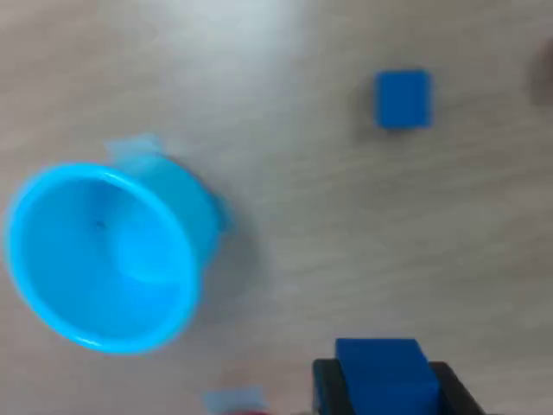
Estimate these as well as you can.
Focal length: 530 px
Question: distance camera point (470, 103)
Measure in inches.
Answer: That's 11.1 inches.

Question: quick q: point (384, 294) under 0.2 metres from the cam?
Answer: No

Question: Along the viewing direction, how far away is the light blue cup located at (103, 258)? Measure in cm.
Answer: It's 33.5 centimetres away.

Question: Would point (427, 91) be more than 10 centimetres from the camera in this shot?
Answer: Yes

